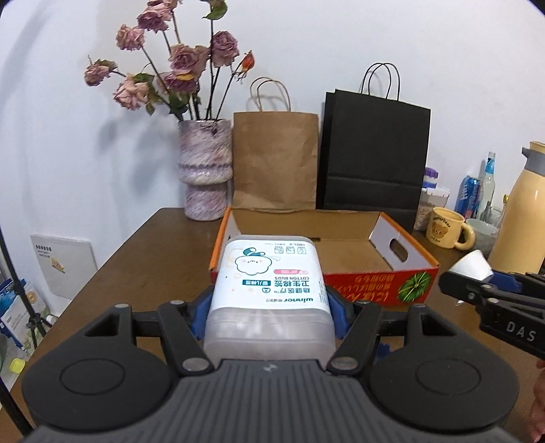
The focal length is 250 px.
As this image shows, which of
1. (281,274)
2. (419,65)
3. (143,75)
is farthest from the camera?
(419,65)

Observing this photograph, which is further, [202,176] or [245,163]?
[245,163]

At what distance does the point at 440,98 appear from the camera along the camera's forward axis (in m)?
0.55

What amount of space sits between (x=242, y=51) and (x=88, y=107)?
503 millimetres

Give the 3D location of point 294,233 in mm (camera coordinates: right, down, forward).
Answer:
(47, 13, 522)

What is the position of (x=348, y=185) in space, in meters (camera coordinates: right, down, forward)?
(0.174, -0.096, 0.553)

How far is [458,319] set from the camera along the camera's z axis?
11.76 inches

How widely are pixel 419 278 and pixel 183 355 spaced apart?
1.144 feet

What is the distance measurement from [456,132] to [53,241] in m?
1.50

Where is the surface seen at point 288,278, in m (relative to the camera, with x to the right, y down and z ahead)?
(0.008, 0.025, 0.125)

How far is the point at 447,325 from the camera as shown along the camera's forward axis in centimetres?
7.1

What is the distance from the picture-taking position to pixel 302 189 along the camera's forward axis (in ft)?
1.96

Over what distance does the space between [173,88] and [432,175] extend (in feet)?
2.04

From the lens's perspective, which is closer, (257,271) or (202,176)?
(257,271)

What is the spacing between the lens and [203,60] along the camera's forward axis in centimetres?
38.4

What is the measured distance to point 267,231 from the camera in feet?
1.70

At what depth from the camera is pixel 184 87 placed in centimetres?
41.0

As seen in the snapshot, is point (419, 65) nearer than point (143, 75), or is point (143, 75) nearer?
point (143, 75)

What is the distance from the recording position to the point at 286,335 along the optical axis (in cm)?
10.0

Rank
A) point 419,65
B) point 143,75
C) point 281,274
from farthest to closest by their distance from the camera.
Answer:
point 419,65 → point 143,75 → point 281,274

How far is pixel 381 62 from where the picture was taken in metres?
0.52

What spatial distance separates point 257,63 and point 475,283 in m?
0.63

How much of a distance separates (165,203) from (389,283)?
0.62 m
